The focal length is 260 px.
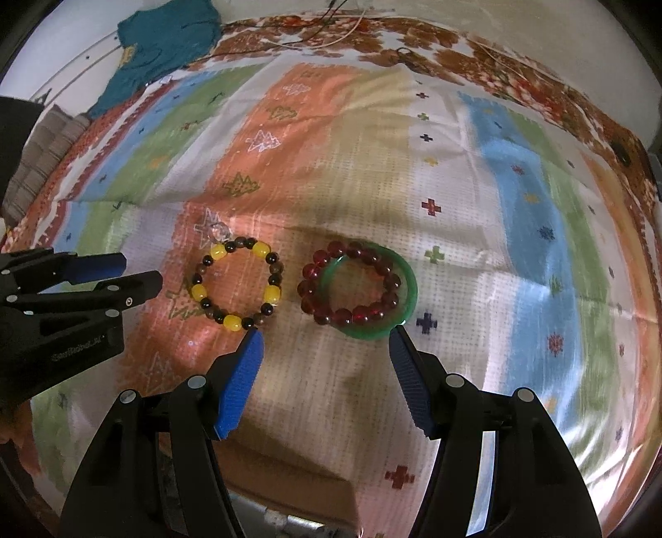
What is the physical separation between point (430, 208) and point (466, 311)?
0.099m

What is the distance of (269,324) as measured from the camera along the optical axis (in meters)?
0.180

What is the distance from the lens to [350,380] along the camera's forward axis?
0.163 metres

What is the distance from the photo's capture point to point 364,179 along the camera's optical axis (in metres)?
0.232

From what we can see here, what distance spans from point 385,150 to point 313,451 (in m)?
0.283

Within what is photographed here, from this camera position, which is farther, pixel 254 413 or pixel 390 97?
pixel 390 97

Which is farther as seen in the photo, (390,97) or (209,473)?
(390,97)

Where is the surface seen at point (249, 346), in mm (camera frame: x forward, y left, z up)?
(99, 34, -31)

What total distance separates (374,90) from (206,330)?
1.244ft

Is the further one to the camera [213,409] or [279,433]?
[279,433]

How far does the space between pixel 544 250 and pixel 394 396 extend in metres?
0.209

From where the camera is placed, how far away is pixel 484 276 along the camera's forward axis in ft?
0.582

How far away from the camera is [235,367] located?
8.5cm

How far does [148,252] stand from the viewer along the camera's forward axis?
0.651 feet

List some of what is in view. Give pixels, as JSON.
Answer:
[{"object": "dark red bead bracelet", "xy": [309, 286]}, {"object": "small clear ring", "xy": [218, 232]}, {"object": "green bangle", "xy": [410, 289]}]

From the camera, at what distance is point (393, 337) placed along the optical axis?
0.114 meters

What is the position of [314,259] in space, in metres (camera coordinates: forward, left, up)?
(0.189, 0.012, 0.009)

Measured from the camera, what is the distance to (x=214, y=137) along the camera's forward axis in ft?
0.880
